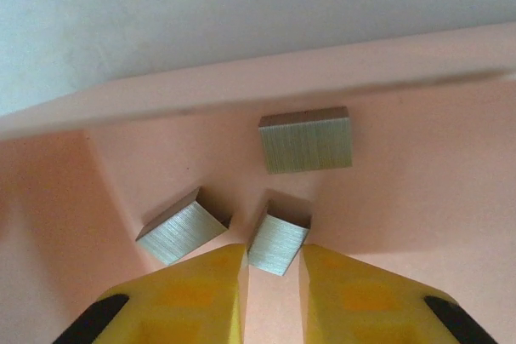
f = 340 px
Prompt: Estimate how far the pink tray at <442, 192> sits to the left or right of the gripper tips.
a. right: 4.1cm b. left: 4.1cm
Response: a. right: 4.1cm

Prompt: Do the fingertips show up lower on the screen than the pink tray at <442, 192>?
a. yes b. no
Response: a. yes

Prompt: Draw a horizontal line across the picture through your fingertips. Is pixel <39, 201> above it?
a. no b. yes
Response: b. yes

